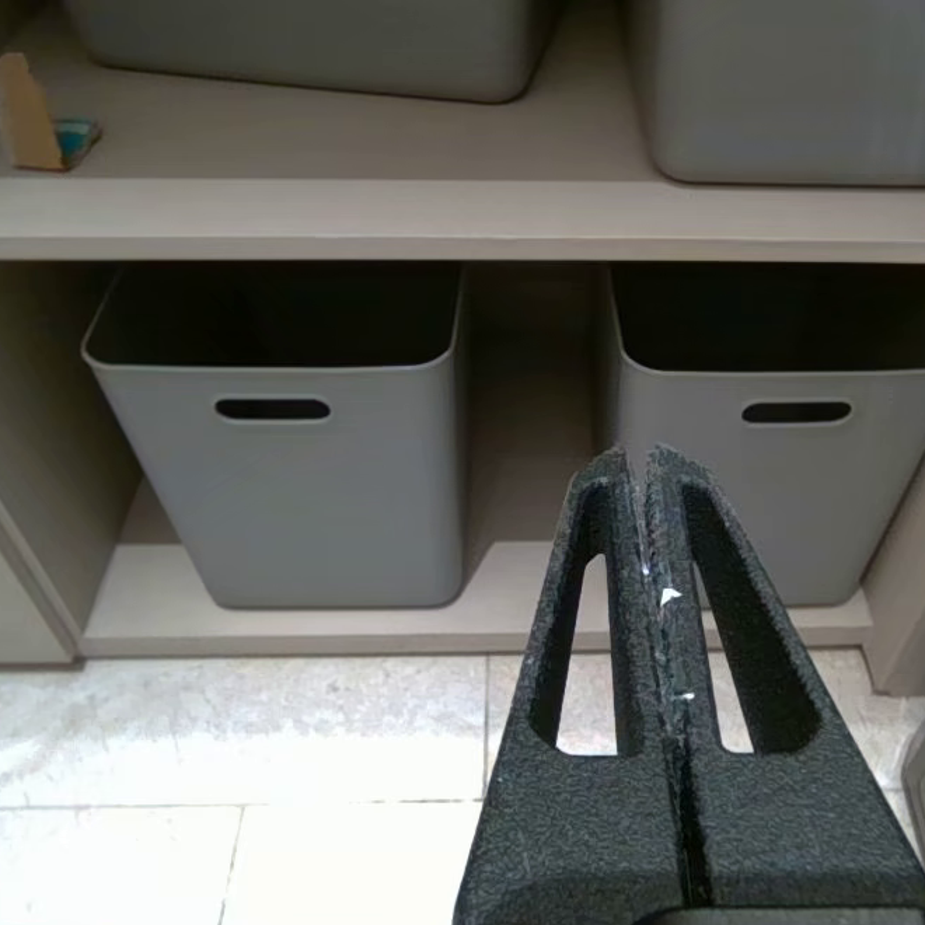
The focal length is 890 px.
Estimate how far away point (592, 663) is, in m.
0.850
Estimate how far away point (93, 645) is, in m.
0.793
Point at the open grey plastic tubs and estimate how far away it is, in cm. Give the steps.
Location: (281, 419)
Endpoints: (126, 435), (460, 435)
Span in the image = 460 - 126 = 334 px
Physical span ≈ 23.8 cm
Distance from the camera = focal length · physical span / span in the image = 890 · 23.8 / 334 = 63.4 cm
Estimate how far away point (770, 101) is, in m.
0.516
